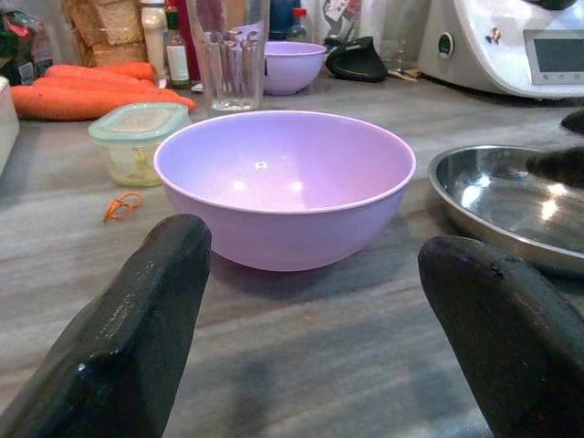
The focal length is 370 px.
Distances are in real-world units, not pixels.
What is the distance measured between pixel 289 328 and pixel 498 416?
0.110 meters

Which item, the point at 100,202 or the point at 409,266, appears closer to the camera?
the point at 409,266

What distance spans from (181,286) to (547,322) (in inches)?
2.66

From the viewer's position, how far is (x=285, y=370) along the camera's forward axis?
154mm

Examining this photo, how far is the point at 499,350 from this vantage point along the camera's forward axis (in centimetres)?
7.1

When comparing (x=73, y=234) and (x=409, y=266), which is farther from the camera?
(x=73, y=234)

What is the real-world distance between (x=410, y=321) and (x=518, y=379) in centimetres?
11.4

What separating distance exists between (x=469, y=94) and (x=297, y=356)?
0.555m

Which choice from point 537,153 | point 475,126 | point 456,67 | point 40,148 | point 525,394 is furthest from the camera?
point 456,67

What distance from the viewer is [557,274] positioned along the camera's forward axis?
0.197 metres

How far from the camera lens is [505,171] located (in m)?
0.280

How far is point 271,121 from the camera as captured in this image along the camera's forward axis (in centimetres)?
26.3

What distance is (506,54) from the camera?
20.04 inches

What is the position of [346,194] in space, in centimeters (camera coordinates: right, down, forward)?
(3.4, -1.5, 24.5)

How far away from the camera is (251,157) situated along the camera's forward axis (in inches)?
10.27

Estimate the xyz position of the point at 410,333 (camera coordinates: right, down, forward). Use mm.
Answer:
(53, 53, 171)

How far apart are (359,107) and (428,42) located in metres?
0.268

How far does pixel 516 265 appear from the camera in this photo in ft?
0.239

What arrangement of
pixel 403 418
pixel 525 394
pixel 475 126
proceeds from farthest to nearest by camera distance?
pixel 475 126, pixel 403 418, pixel 525 394

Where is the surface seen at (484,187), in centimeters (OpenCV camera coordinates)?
(14.1, -2.3, 27.4)

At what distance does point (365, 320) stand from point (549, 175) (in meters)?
0.192

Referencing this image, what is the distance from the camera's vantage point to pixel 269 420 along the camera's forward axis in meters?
0.136

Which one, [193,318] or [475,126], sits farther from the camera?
[475,126]
